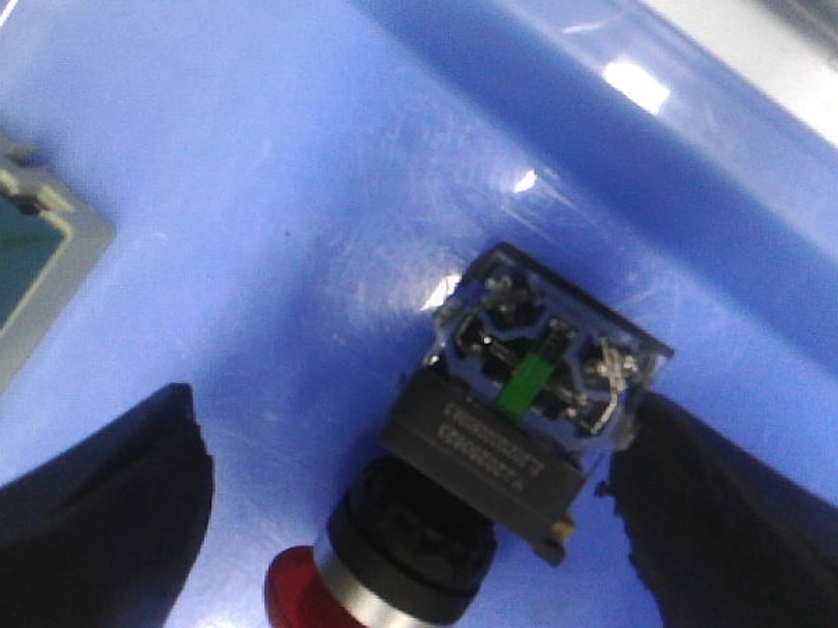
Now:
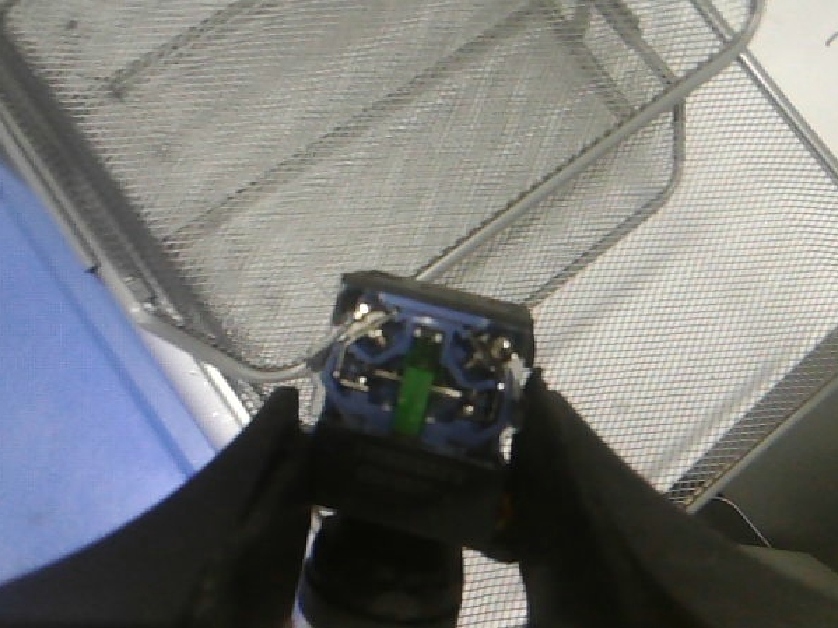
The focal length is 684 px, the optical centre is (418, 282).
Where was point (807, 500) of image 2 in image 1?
out of view
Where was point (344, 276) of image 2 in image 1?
moved
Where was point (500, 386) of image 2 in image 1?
moved
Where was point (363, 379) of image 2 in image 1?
moved
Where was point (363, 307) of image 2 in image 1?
moved
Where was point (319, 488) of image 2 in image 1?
on the gripper
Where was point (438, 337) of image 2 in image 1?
moved
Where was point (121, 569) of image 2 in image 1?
on the gripper
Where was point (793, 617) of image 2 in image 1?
on the gripper
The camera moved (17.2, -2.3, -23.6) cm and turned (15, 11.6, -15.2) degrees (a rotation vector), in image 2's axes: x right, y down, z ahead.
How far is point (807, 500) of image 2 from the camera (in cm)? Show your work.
In image 1: out of view, so can't triangulate
Depth by eye ≈ 102.1 cm
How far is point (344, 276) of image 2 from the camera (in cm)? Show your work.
In image 1: it moved, so can't triangulate
Depth by eye ≈ 12.0 cm
